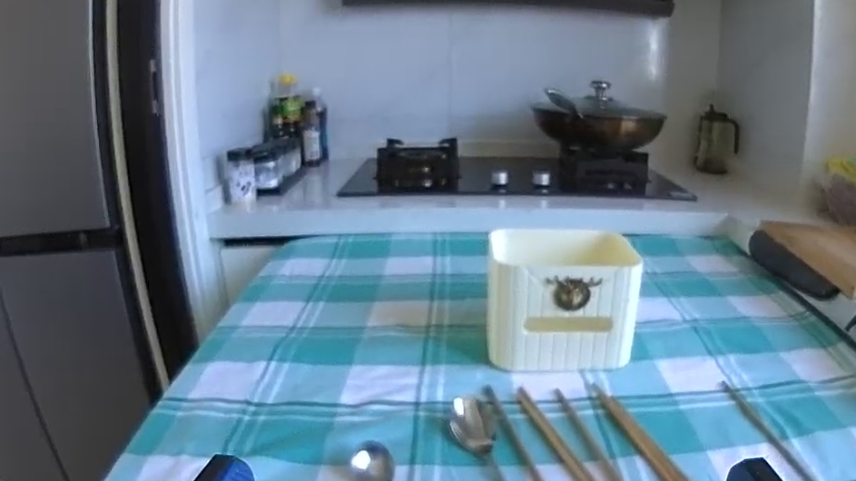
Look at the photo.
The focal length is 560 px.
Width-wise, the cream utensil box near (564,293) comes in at 6.3 inches.
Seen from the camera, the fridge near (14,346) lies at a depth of 39.8 inches.
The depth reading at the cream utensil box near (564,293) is 22.6 inches.
